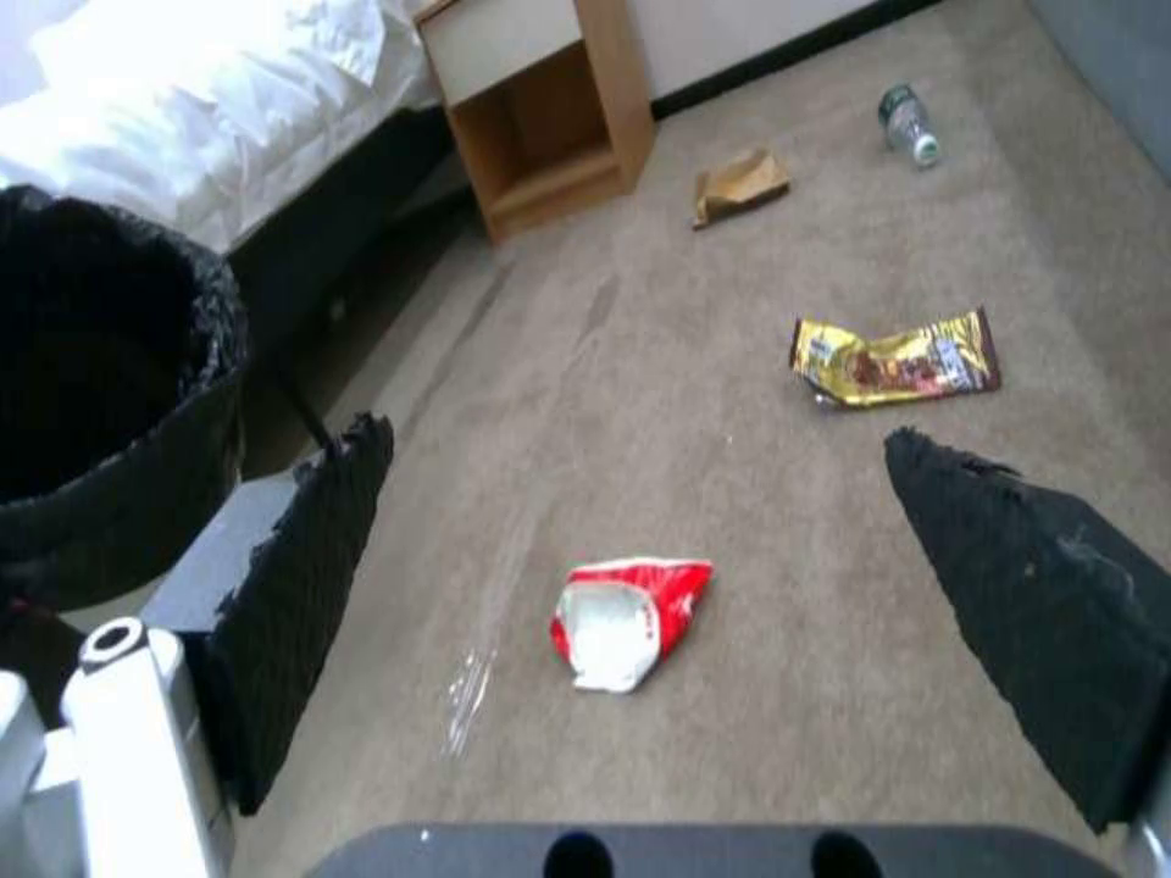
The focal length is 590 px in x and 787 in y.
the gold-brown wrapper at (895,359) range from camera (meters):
0.645
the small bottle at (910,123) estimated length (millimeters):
141
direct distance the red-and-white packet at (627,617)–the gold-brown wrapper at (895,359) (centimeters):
36.7
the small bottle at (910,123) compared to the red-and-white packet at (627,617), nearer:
red-and-white packet
